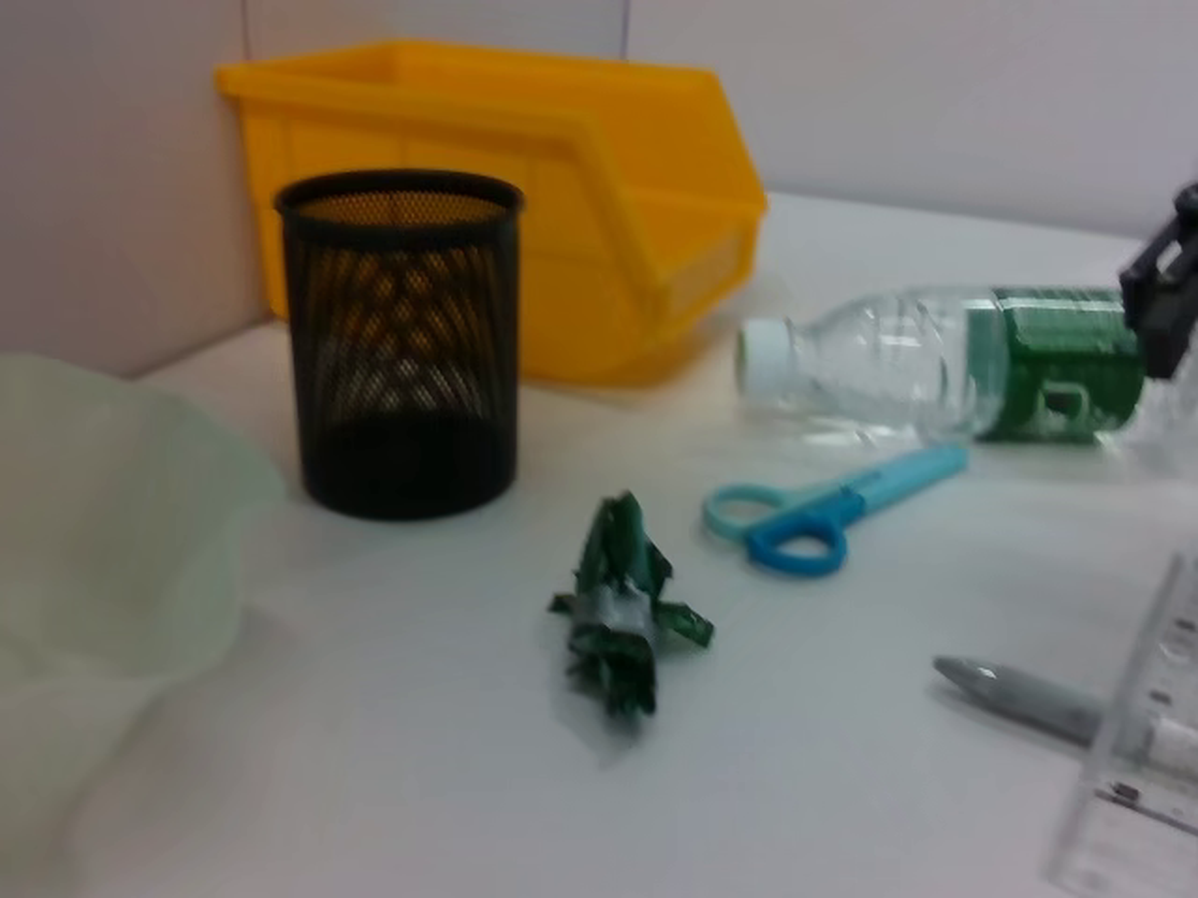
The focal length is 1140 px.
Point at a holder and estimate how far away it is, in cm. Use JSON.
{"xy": [399, 337], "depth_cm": 35.7}
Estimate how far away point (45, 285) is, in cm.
44.1
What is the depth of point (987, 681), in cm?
29.8
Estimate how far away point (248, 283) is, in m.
0.543
